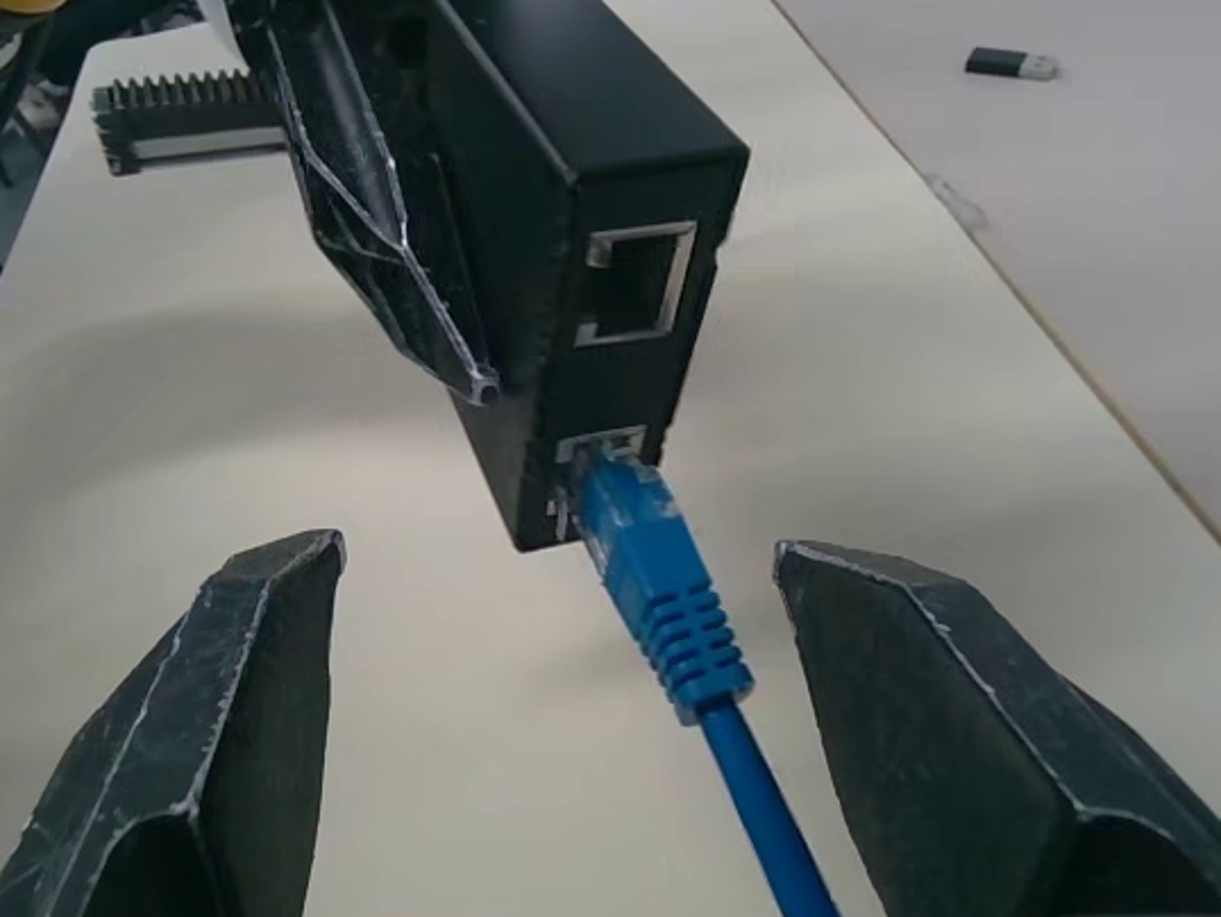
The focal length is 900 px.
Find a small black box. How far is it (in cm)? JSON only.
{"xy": [598, 175], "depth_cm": 8.7}
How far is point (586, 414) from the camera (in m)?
0.108
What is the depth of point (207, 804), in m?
0.060
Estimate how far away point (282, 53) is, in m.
0.122
